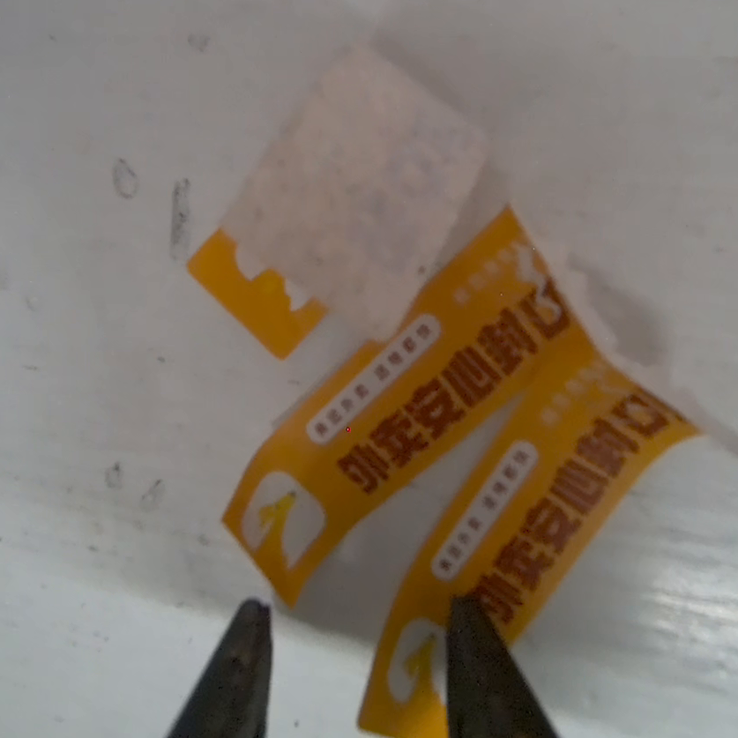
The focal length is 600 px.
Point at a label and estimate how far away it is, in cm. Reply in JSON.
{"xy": [590, 428], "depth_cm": 8.4}
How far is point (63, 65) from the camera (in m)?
0.090
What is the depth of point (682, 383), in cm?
8.1
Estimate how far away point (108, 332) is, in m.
0.098
